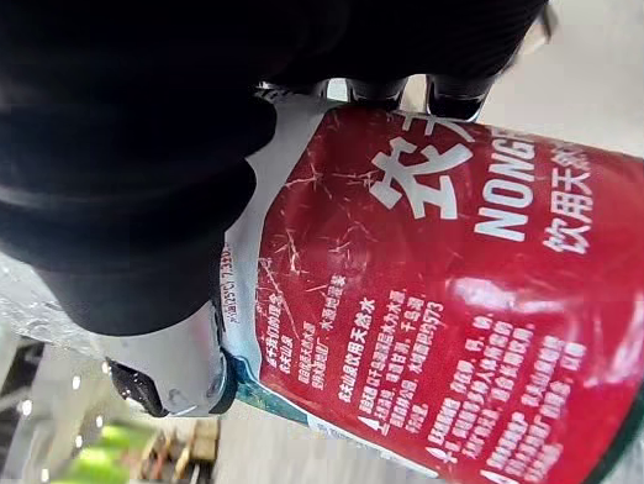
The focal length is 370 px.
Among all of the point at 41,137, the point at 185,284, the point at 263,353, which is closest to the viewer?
the point at 41,137

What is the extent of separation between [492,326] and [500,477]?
3.2 cm

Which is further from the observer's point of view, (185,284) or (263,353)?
(263,353)

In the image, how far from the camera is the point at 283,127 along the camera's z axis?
0.083 meters

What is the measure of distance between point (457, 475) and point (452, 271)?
4.4 cm

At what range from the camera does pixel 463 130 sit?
0.083m

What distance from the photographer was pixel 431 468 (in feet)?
0.259

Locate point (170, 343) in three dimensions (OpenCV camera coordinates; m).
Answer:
(-0.030, 0.020, 0.072)

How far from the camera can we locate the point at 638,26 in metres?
0.268

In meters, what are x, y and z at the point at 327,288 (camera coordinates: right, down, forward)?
(0.001, 0.009, 0.074)

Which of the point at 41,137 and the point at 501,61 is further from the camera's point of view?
the point at 501,61

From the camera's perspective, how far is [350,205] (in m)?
0.074

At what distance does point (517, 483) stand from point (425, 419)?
0.072 ft

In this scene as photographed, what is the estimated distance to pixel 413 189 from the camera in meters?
0.074

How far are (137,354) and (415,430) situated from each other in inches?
2.25

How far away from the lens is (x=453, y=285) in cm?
6.8

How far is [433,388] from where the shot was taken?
0.070 meters

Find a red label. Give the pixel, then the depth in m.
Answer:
[450, 317], 0.068 m
